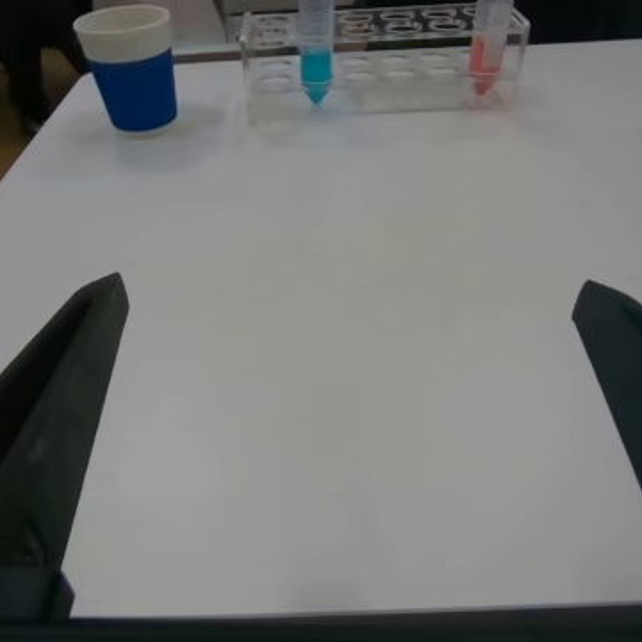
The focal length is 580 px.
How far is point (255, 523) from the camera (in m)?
0.237
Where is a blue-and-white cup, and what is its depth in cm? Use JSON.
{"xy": [122, 32], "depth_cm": 43.5}
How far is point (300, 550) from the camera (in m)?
0.227
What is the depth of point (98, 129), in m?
0.522
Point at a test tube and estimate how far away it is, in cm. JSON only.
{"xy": [316, 27], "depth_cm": 47.1}
